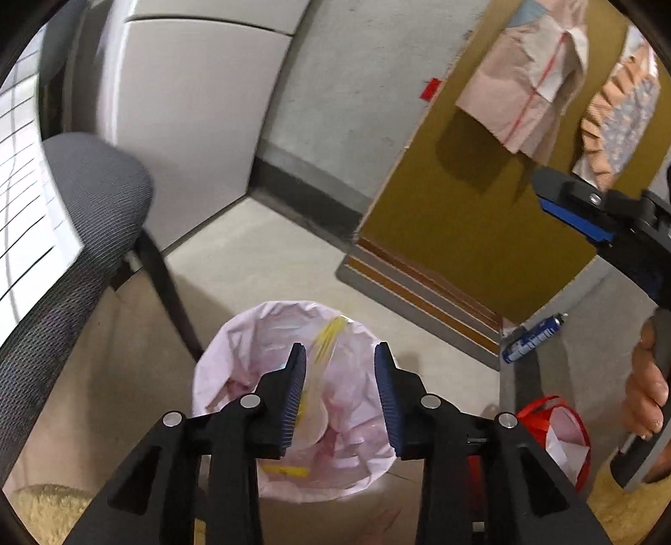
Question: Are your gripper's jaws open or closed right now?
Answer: They are open

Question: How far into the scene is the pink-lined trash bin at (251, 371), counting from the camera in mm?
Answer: 371

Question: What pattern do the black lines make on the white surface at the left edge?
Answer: Grid

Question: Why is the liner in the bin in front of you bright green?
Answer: The liner isn't green; it is pale pink.

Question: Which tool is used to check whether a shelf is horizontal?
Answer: A spirit level

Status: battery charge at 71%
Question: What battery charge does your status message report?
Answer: The battery charge is at 71%.

